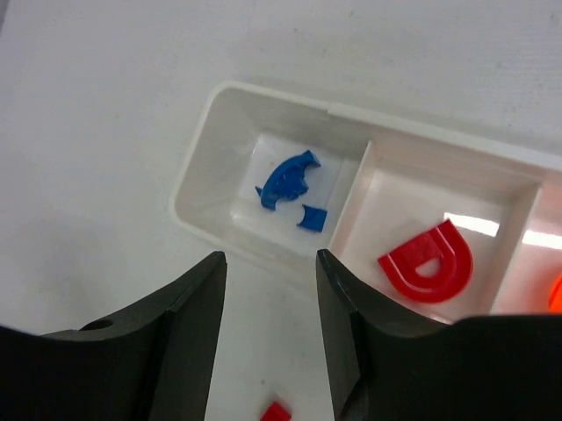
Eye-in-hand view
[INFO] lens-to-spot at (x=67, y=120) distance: 0.37 meters
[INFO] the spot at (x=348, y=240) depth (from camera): 0.23 meters
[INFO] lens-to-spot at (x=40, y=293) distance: 0.35 meters
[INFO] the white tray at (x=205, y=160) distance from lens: 0.23 meters
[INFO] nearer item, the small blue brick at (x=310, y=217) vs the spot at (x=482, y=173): the spot at (x=482, y=173)
